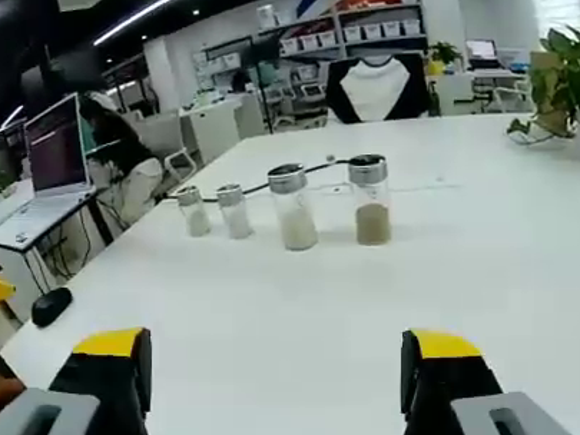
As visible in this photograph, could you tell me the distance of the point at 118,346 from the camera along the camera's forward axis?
8.5cm

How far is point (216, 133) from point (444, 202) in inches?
135.70

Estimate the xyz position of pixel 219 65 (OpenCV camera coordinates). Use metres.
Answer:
(-1.335, -2.926, 5.150)

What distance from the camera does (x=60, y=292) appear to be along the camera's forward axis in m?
0.43

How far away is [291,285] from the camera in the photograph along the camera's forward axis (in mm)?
401

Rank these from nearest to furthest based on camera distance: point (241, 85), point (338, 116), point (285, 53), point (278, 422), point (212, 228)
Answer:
point (278, 422), point (212, 228), point (338, 116), point (285, 53), point (241, 85)

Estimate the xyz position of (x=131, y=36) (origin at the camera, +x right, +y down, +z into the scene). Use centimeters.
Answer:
(-319.9, -363.2, 465.3)

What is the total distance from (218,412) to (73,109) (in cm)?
71.8

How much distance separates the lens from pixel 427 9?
3.60m

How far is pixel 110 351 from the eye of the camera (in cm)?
8.2

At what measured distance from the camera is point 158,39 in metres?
4.83

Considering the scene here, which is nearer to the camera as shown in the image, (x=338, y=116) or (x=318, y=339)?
(x=318, y=339)

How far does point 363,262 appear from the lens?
409mm

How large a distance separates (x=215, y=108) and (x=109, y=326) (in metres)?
3.48

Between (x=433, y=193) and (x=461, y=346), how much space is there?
0.50 meters

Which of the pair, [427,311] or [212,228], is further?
[212,228]

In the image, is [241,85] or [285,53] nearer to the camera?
[285,53]

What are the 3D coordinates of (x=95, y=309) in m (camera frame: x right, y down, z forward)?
(-0.321, 0.161, 0.410)

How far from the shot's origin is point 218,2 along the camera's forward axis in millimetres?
4447

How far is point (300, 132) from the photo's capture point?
117.9cm

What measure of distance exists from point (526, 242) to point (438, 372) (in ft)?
1.32

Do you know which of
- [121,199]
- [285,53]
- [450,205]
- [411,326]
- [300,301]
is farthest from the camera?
[285,53]

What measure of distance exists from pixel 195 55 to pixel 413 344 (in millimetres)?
6282
